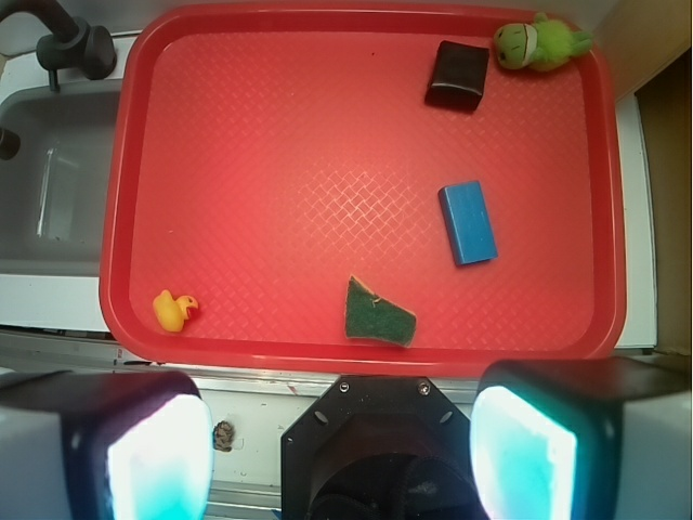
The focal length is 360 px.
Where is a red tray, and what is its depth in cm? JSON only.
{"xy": [357, 360], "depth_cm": 26.8}
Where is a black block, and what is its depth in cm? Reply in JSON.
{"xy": [457, 75], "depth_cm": 29.3}
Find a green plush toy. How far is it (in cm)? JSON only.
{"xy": [537, 44], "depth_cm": 28.6}
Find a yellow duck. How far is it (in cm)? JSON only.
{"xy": [172, 312], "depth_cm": 27.1}
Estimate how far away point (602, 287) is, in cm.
28.0
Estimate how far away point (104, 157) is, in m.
0.323
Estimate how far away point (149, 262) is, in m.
0.295
